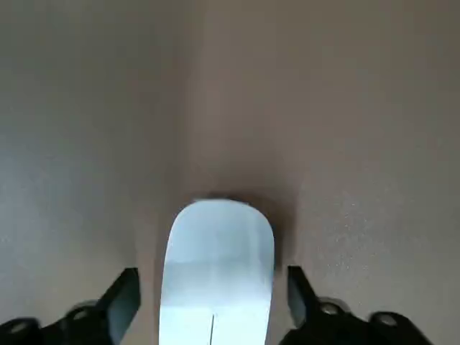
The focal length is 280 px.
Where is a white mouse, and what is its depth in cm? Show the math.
Position in the image: (218, 285)
Edges: (164, 270), (272, 276)
Size in the image = √((272 − 164)² + (276 − 270)²) = 108 px
True size ≈ 5.7 cm
Depth = focal length × true size ÷ size in the image = 280 × 5.7 ÷ 108 = 14.8 cm
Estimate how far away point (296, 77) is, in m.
0.153
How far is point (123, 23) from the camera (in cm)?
15.3
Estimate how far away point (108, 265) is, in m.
0.167
